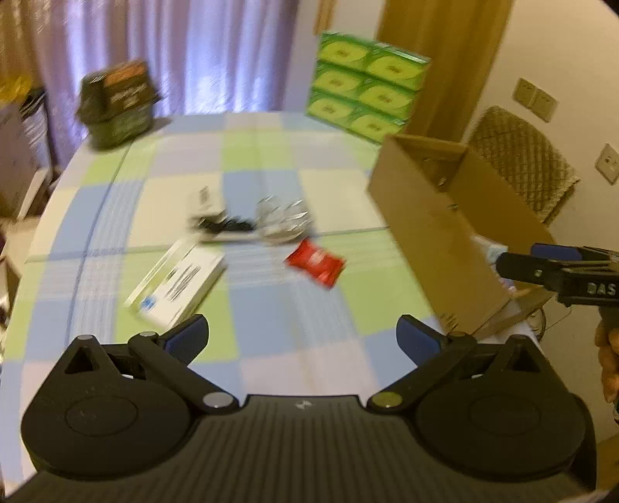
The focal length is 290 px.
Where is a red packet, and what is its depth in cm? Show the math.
Location: (315, 263)
Opposite edges: (294, 250), (339, 276)
Apparent size = √((339 - 294)² + (276 - 250)²) = 52 px
Actual size ≈ 6.7 cm
Depth = focal length · actual size / apparent size = 290 · 6.7 / 52 = 37.4 cm
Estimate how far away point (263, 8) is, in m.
1.04
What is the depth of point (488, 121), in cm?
76.3
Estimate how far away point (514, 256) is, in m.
0.17
